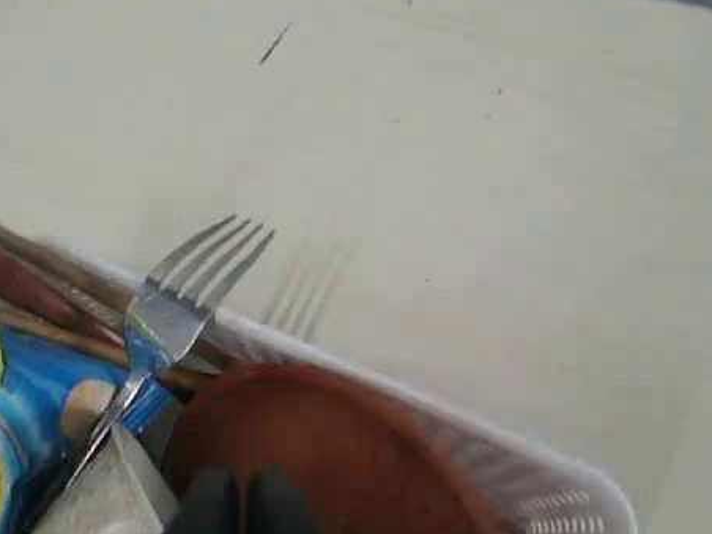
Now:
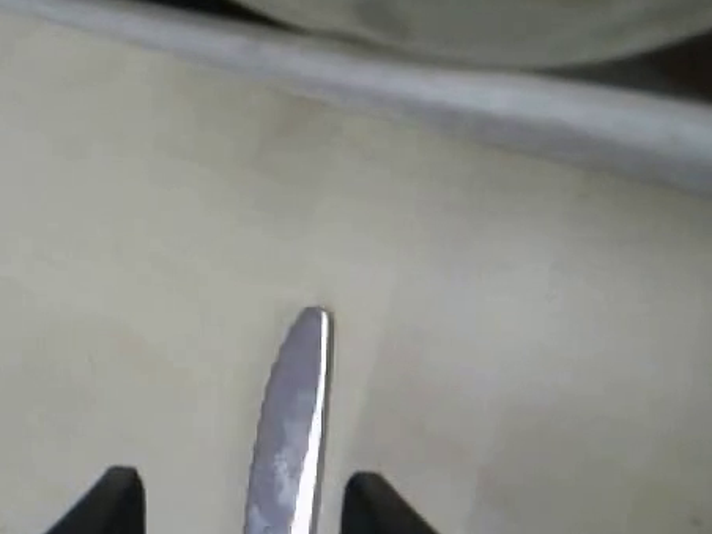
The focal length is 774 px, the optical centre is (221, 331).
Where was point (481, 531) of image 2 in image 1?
out of view
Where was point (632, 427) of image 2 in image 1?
out of view
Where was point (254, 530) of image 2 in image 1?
out of view
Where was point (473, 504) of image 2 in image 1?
out of view
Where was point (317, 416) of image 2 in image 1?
out of view
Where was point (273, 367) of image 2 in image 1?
out of view
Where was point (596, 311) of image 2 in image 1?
out of view
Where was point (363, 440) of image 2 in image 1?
out of view
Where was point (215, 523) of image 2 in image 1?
out of view
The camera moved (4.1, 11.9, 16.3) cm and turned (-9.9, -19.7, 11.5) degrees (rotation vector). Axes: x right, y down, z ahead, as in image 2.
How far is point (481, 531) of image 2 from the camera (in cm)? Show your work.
In image 1: out of view, so can't triangulate
Depth ≈ 15.6 cm
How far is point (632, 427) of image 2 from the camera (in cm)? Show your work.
In image 1: out of view, so can't triangulate
Depth ≈ 14.1 cm
